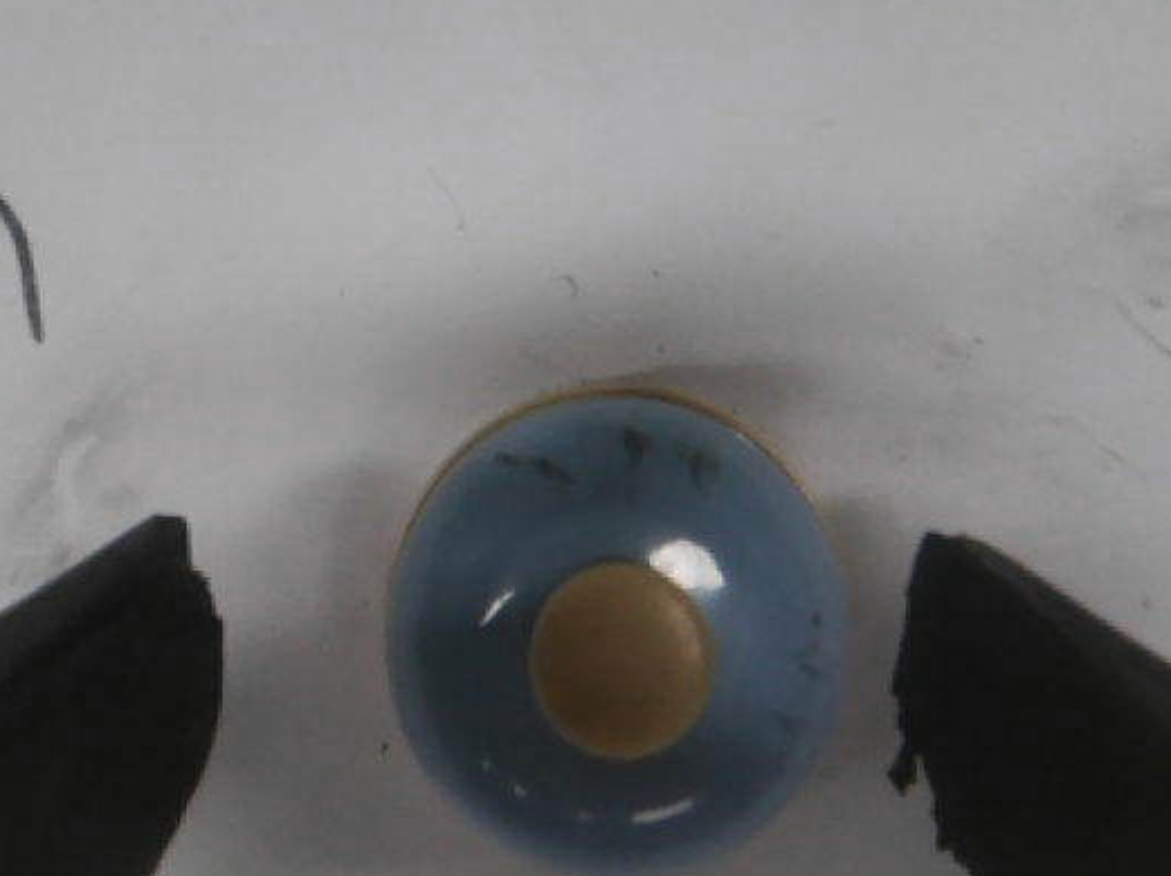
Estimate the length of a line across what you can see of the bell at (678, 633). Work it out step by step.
Real span ≈ 5.6 cm
Edge pixels: (390, 611), (844, 646)
Span in the image = √((844 − 390)² + (646 − 611)²) = 455 px
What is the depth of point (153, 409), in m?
0.171
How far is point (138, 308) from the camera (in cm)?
17.3
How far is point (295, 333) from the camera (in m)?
0.172
